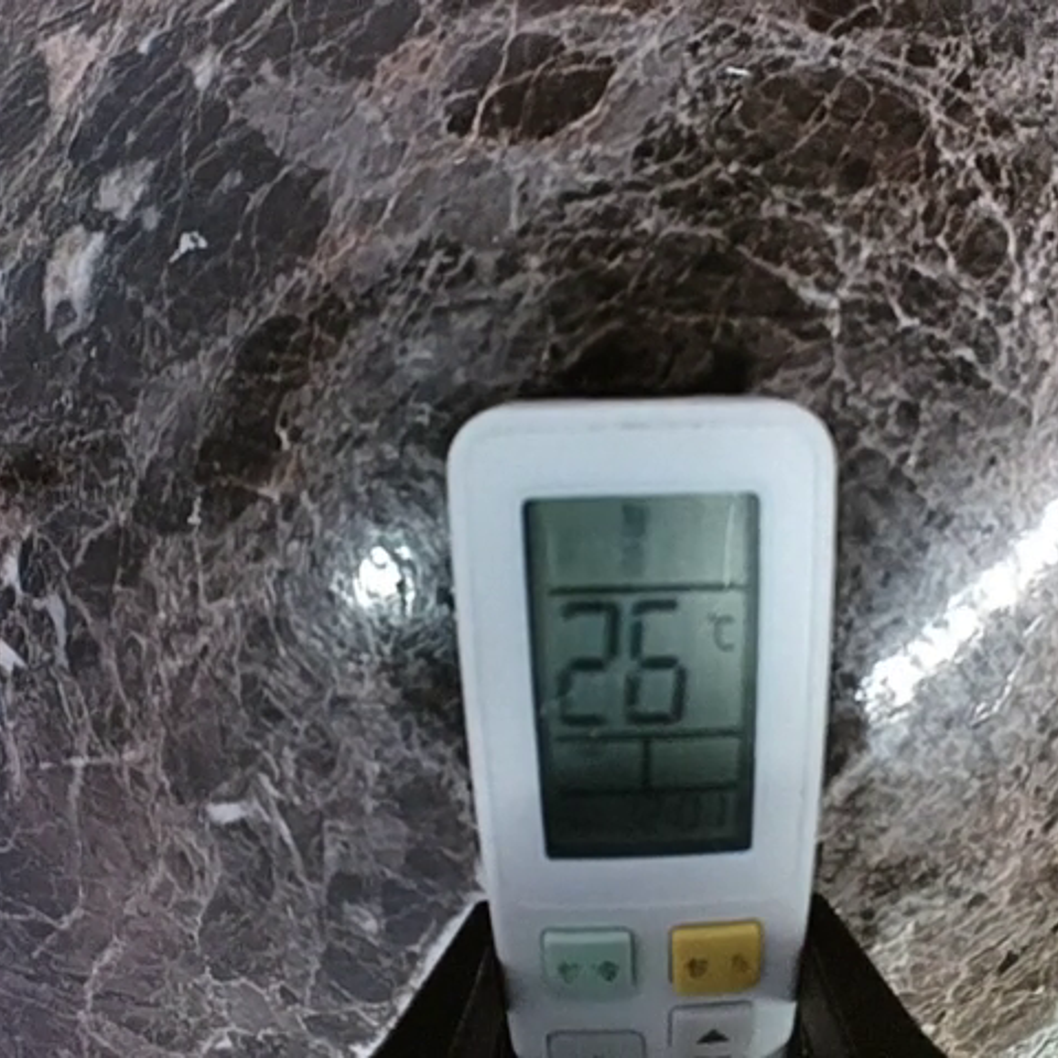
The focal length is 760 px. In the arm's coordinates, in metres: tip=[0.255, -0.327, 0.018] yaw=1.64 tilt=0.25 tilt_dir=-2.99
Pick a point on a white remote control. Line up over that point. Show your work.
White remote control: at (646, 541)
Going straight down, the gripper lands at: (654, 932)
Offset right in the picture ≈ 0.000 m
Offset up in the picture ≈ 0.056 m
Picture right, in the arm's axes = (cos(yaw), sin(yaw)) = (cos(1.64), sin(1.64)) = (-0.069, 0.998)
Picture up, in the arm's axes = (-sin(yaw), cos(yaw)) = (-0.998, -0.069)
Move = offset right × picture right + offset up × picture up = 0.000 × (-0.069, 0.998) + 0.056 × (-0.998, -0.069) = (-0.056, -0.004) m
New position = tip + move = (0.255, -0.327) + (-0.056, -0.004) = (0.199, -0.331) m
Distance to move = √((-0.056)² + (-0.004)²) = 0.056 m
Lined up to begin with (within 0.02 m)? 0.056 ≥ 0.02, so no
